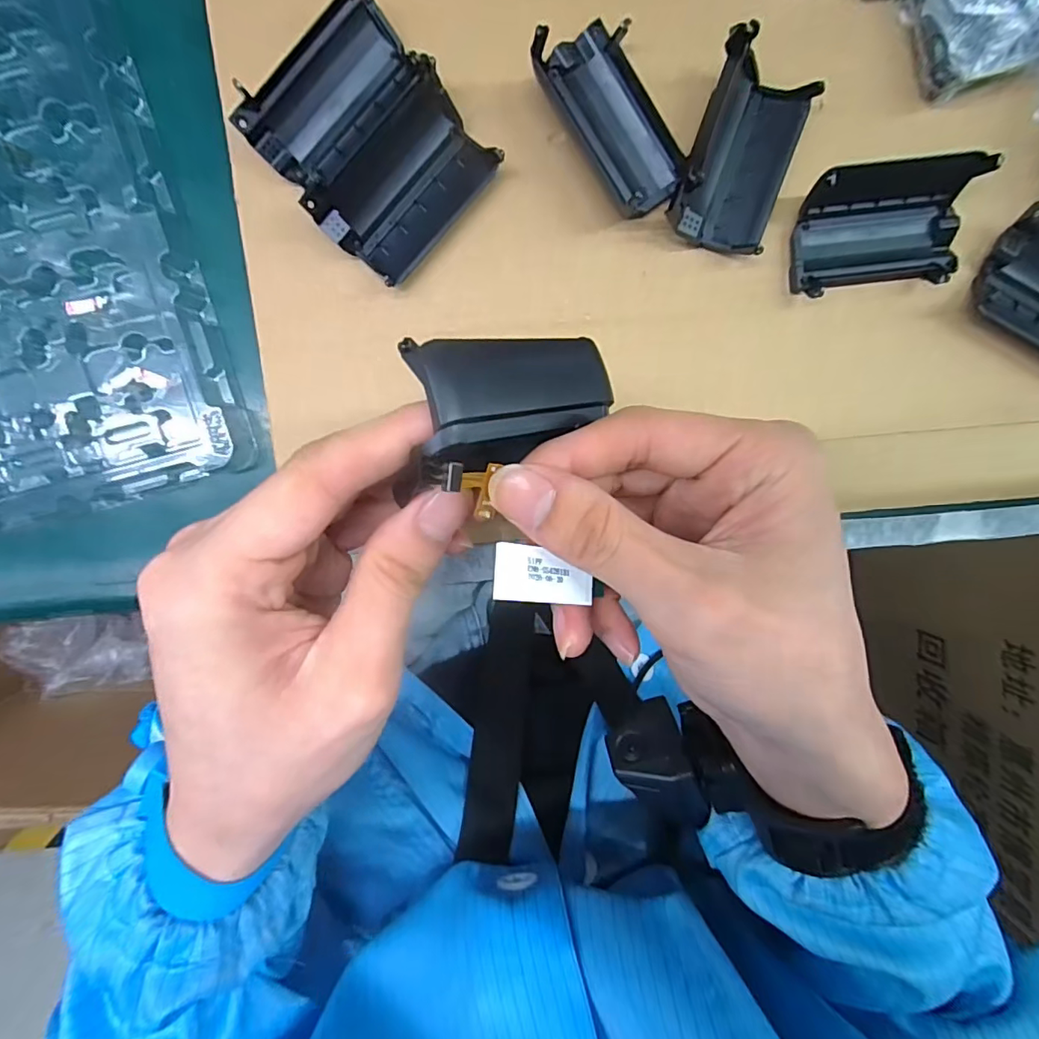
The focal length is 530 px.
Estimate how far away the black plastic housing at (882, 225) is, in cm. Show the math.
Endpoints: (790, 290), (1001, 155)
Actual span ~ 10.7 cm
Span in pixels = sqrt((1001 - 790)**2 + (290 - 155)**2) = 250 px
Depth = focal length * actual span / span in pixels = 530 * 10.7 / 250 = 22.7 cm
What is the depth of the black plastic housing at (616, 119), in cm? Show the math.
Endpoints: (545, 26), (624, 215)
Actual span ~ 8.6 cm
Span in pixels = sqrt((624 - 545)**2 + (215 - 26)**2) = 205 px
Depth = focal length * actual span / span in pixels = 530 * 8.6 / 205 = 22.2 cm
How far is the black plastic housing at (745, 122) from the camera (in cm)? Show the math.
Endpoints: (757, 21), (681, 238)
Actual span ~ 9.5 cm
Span in pixels = sqrt((757 - 681)**2 + (238 - 21)**2) = 230 px
Depth = focal length * actual span / span in pixels = 530 * 9.5 / 230 = 21.9 cm
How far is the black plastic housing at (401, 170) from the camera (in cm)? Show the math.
Endpoints: (449, 95), (332, 240)
Actual span ~ 7.7 cm
Span in pixels = sqrt((449 - 332)**2 + (240 - 95)**2) = 186 px
Depth = focal length * actual span / span in pixels = 530 * 7.7 / 186 = 21.9 cm
